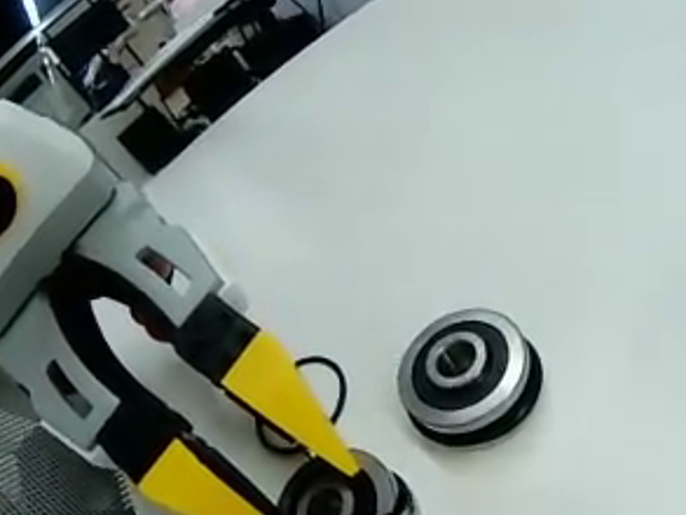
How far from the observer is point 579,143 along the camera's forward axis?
0.210 m

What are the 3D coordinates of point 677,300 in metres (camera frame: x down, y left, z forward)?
(0.012, -0.107, 0.132)

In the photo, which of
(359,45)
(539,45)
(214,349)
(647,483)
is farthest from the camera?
(359,45)

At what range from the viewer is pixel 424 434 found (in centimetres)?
14.0

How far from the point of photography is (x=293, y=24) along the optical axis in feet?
8.074

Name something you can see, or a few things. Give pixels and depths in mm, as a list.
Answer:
- wheel (326, 504): 129 mm

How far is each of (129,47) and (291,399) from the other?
13.741 feet

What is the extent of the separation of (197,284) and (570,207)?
145 millimetres

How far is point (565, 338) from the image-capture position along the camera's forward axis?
148 millimetres

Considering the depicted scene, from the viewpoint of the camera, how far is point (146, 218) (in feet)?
0.544

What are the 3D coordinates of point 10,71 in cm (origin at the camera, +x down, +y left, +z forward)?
(-189.5, 321.7, 382.4)

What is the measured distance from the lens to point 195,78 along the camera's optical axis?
337.9 centimetres

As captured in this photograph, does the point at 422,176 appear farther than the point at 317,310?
Yes

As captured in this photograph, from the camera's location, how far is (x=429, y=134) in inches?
11.29

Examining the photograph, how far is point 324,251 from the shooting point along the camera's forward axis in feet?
0.848

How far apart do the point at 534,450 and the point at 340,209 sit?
7.19 inches

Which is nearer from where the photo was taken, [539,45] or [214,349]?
[214,349]

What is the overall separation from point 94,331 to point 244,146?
1.062ft
